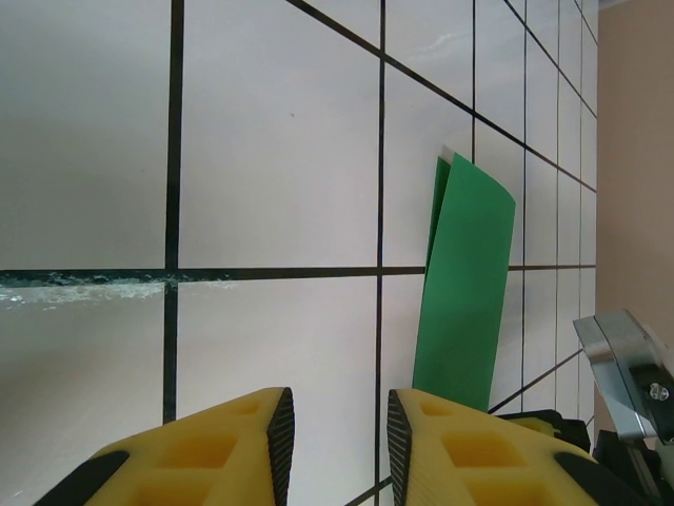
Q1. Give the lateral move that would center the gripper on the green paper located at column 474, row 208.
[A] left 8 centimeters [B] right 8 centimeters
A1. B

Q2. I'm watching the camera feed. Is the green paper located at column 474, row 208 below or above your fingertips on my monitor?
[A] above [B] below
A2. A

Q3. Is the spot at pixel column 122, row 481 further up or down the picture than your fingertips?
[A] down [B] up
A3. A

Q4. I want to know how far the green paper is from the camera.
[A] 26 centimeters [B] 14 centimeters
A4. A

